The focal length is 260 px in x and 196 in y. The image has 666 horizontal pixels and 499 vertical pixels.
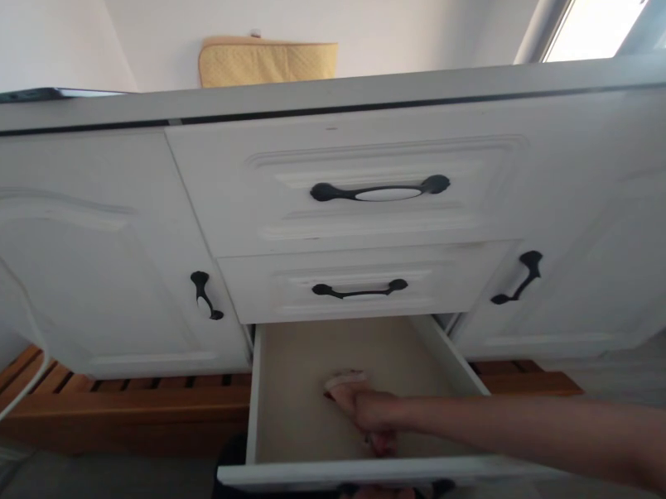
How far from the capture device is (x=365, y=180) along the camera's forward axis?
26.5cm

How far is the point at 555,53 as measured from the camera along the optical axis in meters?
1.625

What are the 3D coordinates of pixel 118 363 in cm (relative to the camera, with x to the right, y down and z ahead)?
(-47.3, 33.6, 50.4)

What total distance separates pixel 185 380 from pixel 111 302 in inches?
15.72

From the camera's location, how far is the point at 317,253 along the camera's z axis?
338mm

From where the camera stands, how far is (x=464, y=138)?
0.841 feet

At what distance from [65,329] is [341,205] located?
57.1cm

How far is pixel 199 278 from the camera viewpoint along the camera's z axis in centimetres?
33.9

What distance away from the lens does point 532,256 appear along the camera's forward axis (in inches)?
16.78

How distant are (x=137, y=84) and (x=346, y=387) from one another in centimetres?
265.9

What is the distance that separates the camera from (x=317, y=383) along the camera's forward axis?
49.6 centimetres

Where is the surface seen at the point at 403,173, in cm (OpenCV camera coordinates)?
(6.6, -10.2, 26.9)

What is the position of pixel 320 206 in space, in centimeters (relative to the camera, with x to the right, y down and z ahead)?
(-1.5, -6.1, 27.4)

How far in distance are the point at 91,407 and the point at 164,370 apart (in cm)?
21.5

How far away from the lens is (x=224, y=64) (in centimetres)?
148.5

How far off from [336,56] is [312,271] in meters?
2.247

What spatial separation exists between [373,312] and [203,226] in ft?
1.175

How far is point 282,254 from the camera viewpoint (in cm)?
33.1
